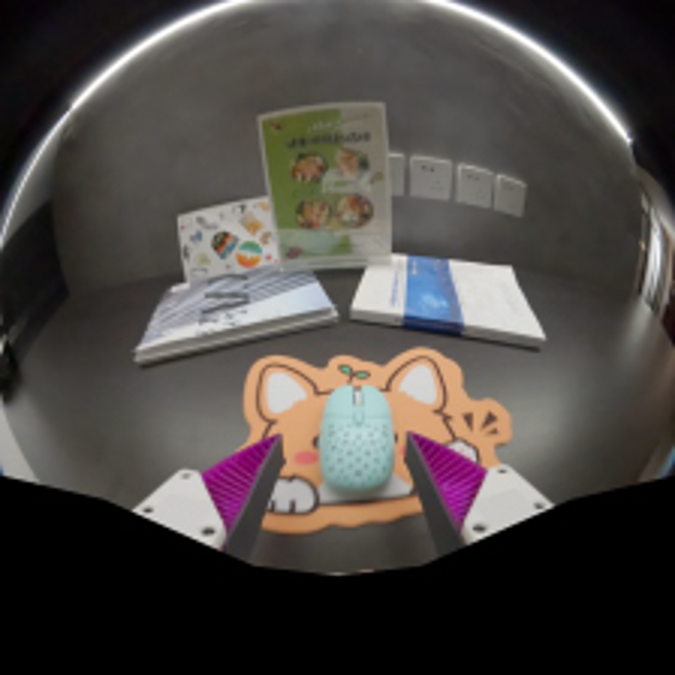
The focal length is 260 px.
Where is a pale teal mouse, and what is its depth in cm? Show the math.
Pixel: (357, 441)
Opposite edges: (320, 439), (393, 439)
Size in pixels = 393 - 320 = 73 px
True size ≈ 5.4 cm
Depth = focal length × true size / size in pixels = 260 × 5.4 / 73 = 19.2 cm
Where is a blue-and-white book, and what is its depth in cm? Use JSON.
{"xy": [462, 299], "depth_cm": 36.5}
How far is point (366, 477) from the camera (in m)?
0.163
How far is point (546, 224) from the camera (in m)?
0.461
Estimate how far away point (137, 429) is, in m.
0.214
